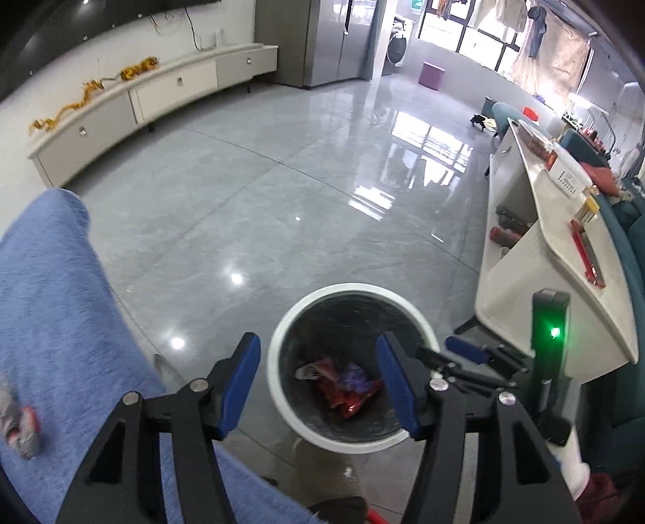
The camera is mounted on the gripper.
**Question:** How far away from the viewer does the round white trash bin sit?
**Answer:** 319mm.

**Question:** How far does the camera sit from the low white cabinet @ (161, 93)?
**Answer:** 912mm.

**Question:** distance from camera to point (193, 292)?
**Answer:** 617mm.

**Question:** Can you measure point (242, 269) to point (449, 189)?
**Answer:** 972mm.

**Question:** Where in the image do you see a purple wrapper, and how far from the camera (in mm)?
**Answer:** (355, 377), 444mm

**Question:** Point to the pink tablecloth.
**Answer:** Not in the image.

